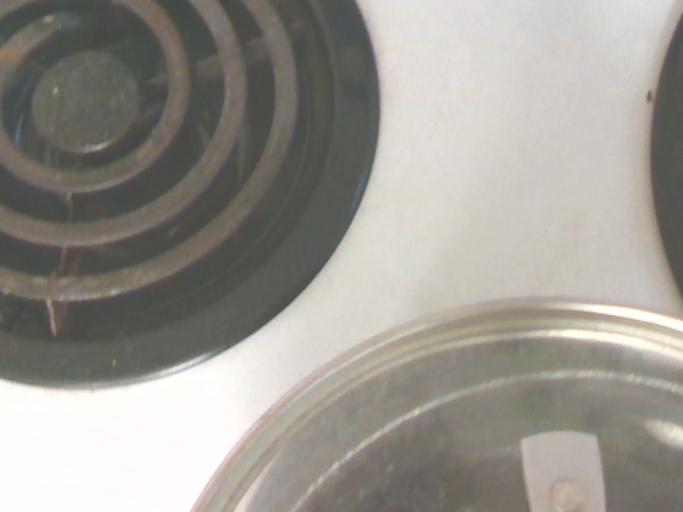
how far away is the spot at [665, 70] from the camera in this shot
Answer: 30.0 cm
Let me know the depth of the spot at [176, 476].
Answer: 28.6 cm
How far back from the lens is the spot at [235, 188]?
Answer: 30.2 cm
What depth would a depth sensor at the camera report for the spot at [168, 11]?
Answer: 32.0 cm
